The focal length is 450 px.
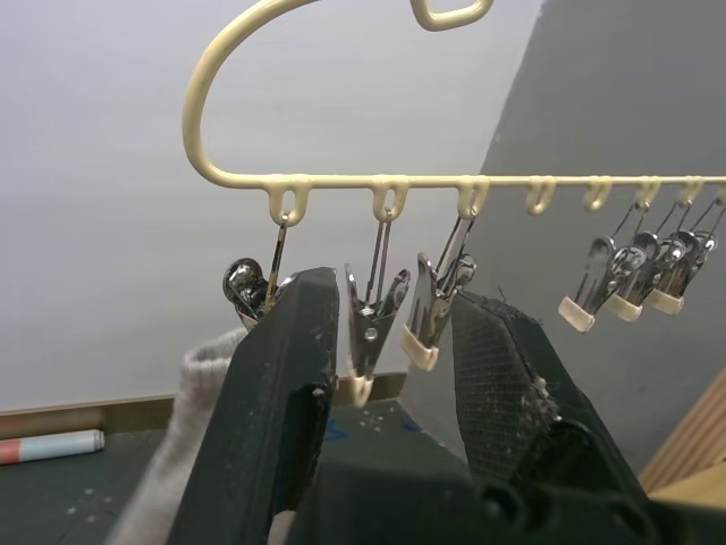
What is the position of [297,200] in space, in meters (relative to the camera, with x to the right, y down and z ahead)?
(-0.023, -0.026, 0.155)

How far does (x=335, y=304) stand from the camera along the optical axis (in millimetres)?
84

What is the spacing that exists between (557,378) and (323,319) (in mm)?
39

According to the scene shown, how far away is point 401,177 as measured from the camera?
16.9cm

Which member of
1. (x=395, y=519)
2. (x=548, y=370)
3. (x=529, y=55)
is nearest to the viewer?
(x=395, y=519)

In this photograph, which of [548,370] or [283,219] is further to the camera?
[283,219]

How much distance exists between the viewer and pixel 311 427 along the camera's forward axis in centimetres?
6.5

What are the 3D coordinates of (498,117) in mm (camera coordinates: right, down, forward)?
(286, -331, 929)

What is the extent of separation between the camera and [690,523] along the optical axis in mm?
49

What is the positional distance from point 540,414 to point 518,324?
0.066ft

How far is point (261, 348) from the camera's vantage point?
7.1cm

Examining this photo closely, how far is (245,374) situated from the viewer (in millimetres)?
67

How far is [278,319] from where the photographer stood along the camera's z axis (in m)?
0.077

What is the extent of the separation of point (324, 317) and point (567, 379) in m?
0.041

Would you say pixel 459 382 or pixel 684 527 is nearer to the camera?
pixel 684 527

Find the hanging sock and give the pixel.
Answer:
(187, 454)

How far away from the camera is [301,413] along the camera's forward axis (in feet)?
0.209

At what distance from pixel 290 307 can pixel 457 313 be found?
0.041 m
